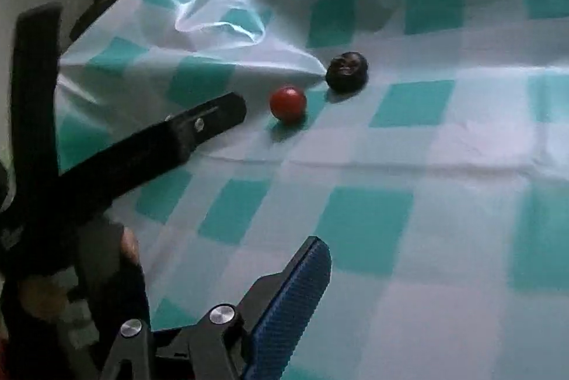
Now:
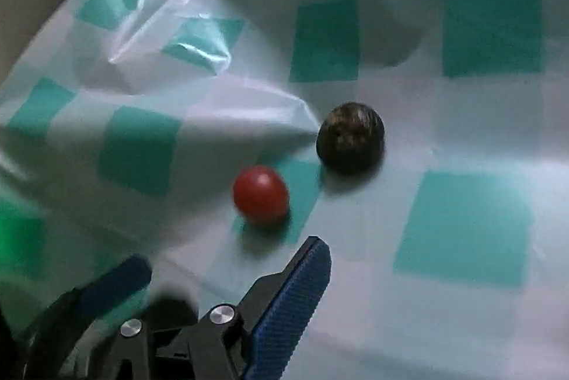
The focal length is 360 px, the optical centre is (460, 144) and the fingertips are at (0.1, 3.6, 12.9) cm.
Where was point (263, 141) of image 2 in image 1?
[289, 78]
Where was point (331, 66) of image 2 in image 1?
[335, 34]
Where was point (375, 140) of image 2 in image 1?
[363, 69]
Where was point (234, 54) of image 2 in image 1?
[267, 29]
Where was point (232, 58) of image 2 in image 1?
[266, 31]
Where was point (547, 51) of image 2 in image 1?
[466, 14]
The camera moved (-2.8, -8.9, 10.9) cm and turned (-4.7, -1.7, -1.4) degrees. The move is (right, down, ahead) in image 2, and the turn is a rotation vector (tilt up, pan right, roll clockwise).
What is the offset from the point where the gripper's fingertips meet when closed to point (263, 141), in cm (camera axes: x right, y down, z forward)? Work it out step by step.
Same point in image 1: (289, 78)
Lens distortion: too large to triangulate
Depth ≈ 20.3 cm
Right of the camera ≈ -12.4 cm
Down from the camera ≈ -0.2 cm
Offset = (right, down, depth) - fingertips = (-12.4, -0.2, 20.3) - (0.1, 3.6, 12.9) = (-12.5, -3.8, 7.4) cm
Between the fingers? no
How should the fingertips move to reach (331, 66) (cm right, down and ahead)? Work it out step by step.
Same point in image 1: (335, 34)
Lens distortion: too large to triangulate
Depth ≈ 22.2 cm
Right of the camera ≈ -8.5 cm
Down from the camera ≈ -5.1 cm
Offset = (right, down, depth) - fingertips = (-8.5, -5.1, 22.2) - (0.1, 3.6, 12.9) = (-8.6, -8.7, 9.3) cm
Between the fingers? no
